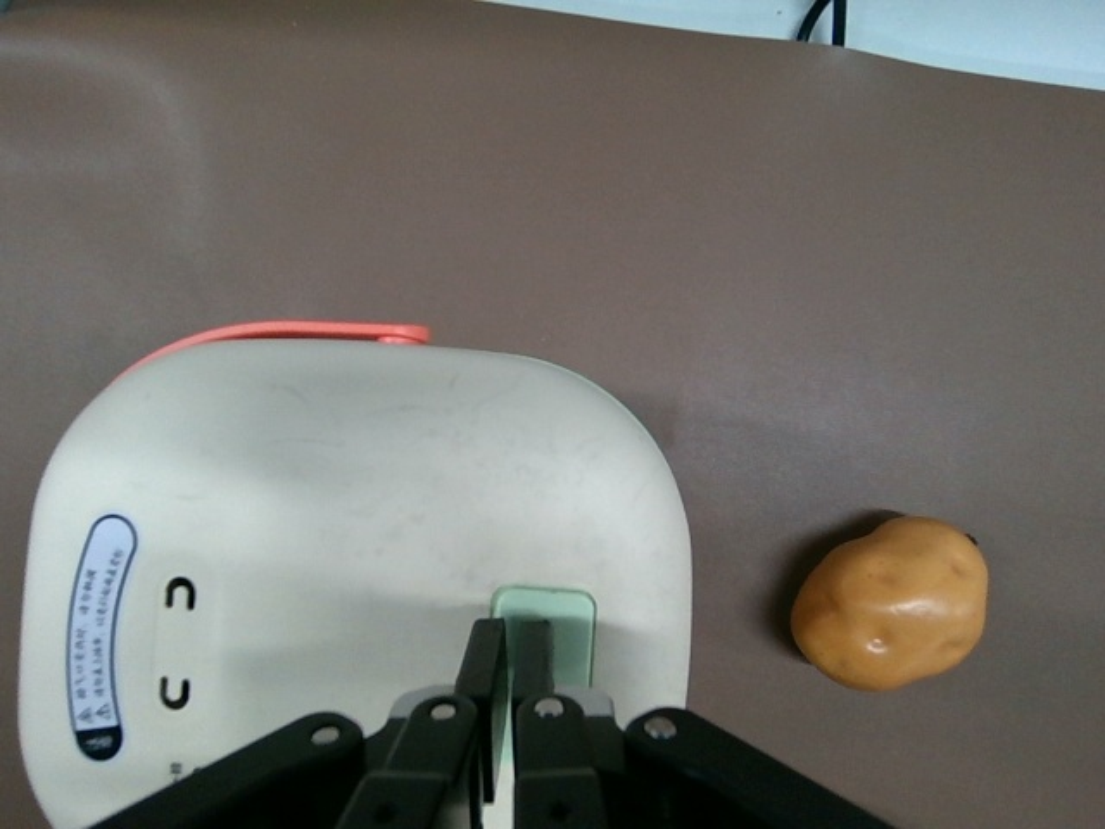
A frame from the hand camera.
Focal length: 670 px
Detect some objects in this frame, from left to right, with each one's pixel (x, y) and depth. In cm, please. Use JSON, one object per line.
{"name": "white plastic appliance", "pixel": [235, 541], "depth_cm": 17.6}
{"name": "brown potato", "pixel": [902, 603], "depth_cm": 29.0}

